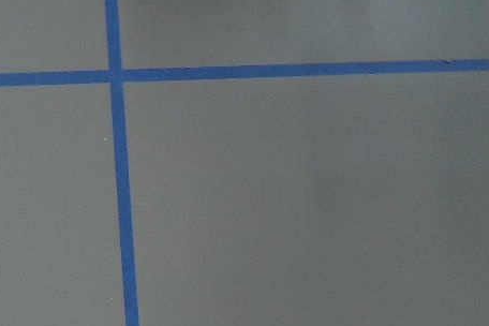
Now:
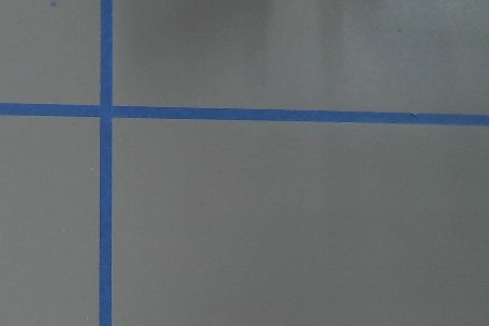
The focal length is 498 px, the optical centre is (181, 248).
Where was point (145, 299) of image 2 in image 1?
[170, 275]
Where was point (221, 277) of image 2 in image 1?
[249, 247]
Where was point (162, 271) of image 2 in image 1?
[187, 245]
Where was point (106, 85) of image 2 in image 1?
[115, 47]
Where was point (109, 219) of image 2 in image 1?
[127, 192]
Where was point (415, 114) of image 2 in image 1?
[448, 60]
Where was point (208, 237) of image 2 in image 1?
[233, 205]
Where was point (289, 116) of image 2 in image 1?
[313, 70]
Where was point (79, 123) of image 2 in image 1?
[89, 91]
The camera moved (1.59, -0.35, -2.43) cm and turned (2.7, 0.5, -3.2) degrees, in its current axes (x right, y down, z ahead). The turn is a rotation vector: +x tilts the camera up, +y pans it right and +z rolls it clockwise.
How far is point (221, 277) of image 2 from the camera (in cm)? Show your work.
In image 1: (249, 247)
Lens distortion: small
With the camera's turn undone = (249, 247) rotated by (-2.7, -0.5, 3.2) degrees = (244, 274)
Shift in x = 244 - 221 = 23 px
Pixels from centre = 244 - 181 = 63 px
Depth = (focal length × move right - pixels from centre × move ahead) / shift = (498 × 1.59 - 63 × (-2.43)) / 23 = (791.82 - (-153.09)) / 23 = 944.91 / 23 = 41.1 cm
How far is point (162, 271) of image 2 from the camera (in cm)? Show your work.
In image 1: (187, 245)
Lens distortion: small
With the camera's turn undone = (187, 245) rotated by (-2.7, -0.5, 3.2) degrees = (182, 269)
Shift in x = 182 - 162 = 20 px
Pixels from centre = 182 - 181 = 1 px
Depth = (focal length × move right - pixels from centre × move ahead) / shift = (498 × 1.59 - 1 × (-2.43)) / 20 = (791.82 - (-2.43)) / 20 = 794.25 / 20 = 39.7 cm
